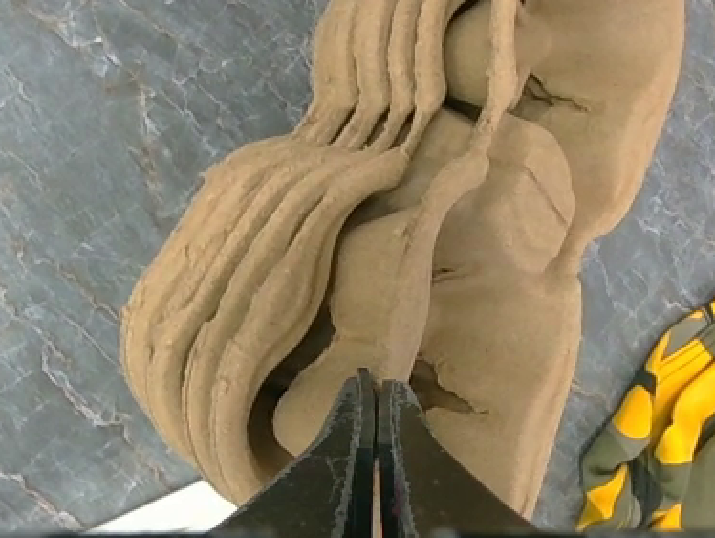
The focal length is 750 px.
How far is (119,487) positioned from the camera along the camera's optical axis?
0.301 meters

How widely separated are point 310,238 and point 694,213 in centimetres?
26.0

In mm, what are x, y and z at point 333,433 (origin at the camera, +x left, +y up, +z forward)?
(4, -25, 114)

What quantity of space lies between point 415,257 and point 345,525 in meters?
0.099

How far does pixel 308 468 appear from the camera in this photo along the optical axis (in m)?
0.099

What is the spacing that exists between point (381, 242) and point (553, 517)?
260 millimetres

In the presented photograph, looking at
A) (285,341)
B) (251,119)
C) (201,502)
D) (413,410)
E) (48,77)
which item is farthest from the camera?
(201,502)

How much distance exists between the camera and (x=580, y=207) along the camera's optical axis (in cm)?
20.8

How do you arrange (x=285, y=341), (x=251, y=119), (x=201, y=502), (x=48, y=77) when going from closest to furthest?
(x=285, y=341) → (x=48, y=77) → (x=251, y=119) → (x=201, y=502)

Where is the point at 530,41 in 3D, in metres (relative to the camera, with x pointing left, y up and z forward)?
(-0.047, 0.061, 0.202)

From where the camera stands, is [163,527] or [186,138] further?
[163,527]

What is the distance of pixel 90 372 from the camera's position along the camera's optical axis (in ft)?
0.944

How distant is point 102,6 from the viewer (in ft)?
0.868

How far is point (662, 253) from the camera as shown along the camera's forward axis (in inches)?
14.56

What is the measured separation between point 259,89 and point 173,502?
17.0 cm

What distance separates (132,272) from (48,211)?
0.037m

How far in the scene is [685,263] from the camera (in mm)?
376

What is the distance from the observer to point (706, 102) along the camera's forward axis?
360 mm

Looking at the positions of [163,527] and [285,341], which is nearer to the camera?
[285,341]

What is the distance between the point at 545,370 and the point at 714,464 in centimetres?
23.6

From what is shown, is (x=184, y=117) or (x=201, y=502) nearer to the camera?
(x=184, y=117)

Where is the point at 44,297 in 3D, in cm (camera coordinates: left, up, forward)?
(11.4, -1.1, 27.7)

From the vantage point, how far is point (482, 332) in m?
0.197
